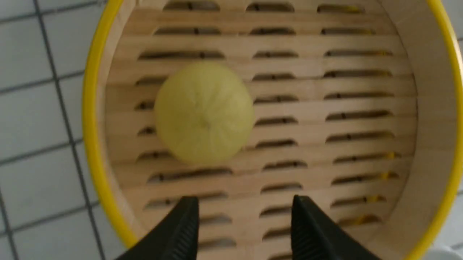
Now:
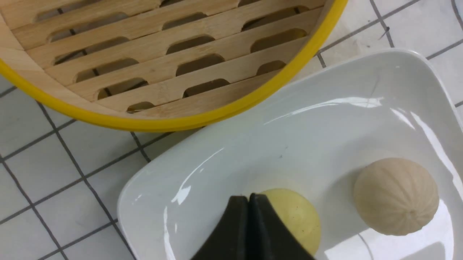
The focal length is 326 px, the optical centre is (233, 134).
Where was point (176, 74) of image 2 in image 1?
[263, 238]
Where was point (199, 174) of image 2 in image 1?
out of view
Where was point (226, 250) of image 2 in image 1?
on the gripper
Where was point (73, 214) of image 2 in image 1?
out of view
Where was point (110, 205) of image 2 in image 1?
out of view
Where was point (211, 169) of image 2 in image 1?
out of view
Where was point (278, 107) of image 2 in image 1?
out of view
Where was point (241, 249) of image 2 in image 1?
on the gripper
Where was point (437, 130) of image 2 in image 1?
out of view
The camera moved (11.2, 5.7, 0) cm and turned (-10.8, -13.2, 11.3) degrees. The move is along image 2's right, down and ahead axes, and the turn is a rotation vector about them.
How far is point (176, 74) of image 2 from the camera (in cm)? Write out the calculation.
In image 1: (263, 238)
Lens distortion: small
Without the rotation = (263, 238) rotated by (10.8, 13.2, -11.3) degrees = (353, 162)
Parallax in x = 353 − 176 = 177 px
Pixels from centre = 353 − 233 = 120 px
Depth = (focal length × move right − pixels from centre × move ahead) ÷ parallax = (326 × 11.2 − 120 × 0) ÷ 177 = (3651.2 − 0) ÷ 177 = 3651.2 ÷ 177 = 20.6 cm
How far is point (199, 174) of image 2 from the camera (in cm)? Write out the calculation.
In image 1: out of view, so can't triangulate
Depth by eye ≈ 23.2 cm
